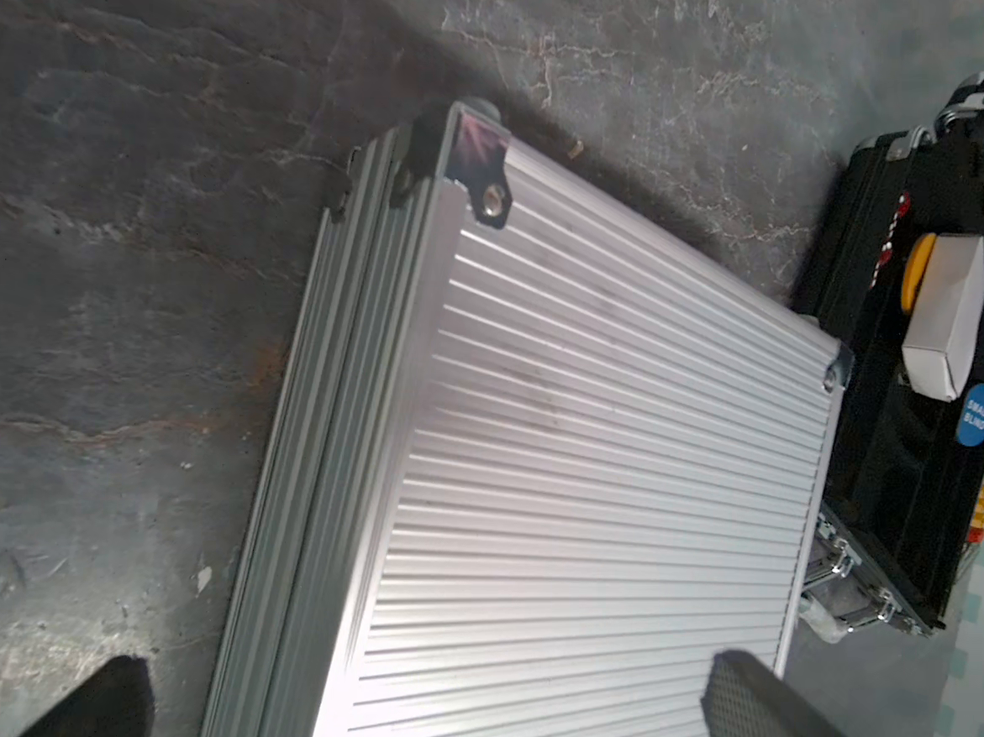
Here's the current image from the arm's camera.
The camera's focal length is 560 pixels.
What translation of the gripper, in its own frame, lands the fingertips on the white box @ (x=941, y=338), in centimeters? Right 29.2 cm, down 4.1 cm, forward 23.0 cm
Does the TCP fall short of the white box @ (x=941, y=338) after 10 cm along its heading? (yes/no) Yes
